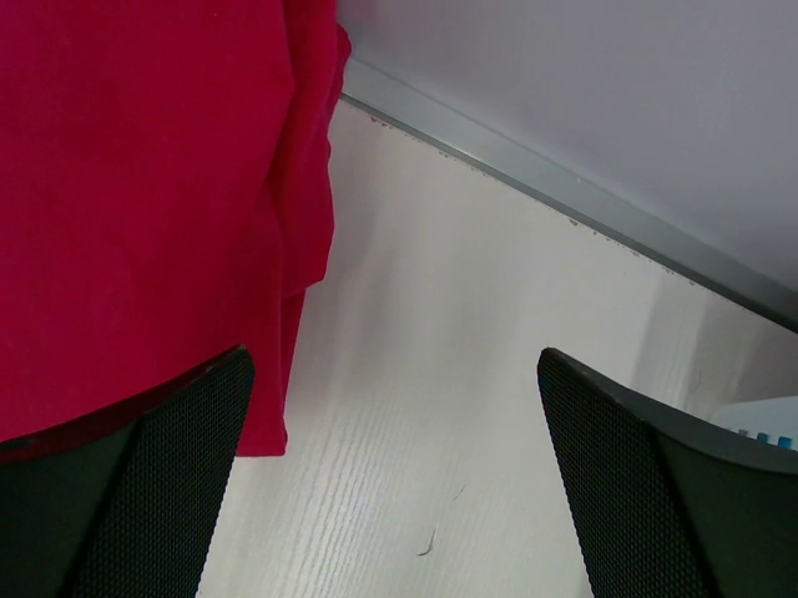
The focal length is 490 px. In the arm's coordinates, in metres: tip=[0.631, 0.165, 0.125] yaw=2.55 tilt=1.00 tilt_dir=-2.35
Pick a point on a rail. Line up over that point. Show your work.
Rail: pixel (549, 175)
Where the gripper would land: (336, 352)
Gap right in the image ≈ 0.129 m
Gap up in the image ≈ 0.109 m
Image right, in the arm's axes = (cos(yaw), sin(yaw)) = (cos(2.55), sin(2.55)) = (-0.830, 0.558)
Image up, in the arm's axes = (-sin(yaw), cos(yaw)) = (-0.558, -0.830)
Move = gap right × image right + gap up × image up = 0.129 × (-0.830, 0.558) + 0.109 × (-0.558, -0.830) = (-0.168, -0.018) m
Goal = tip + move = (0.631, 0.165) + (-0.168, -0.018) = (0.463, 0.147) m
Distance to move = √((-0.168)² + (-0.018)²) = 0.169 m
Lined up before the move (within 0.02 m)? 0.169 ≥ 0.02, so no
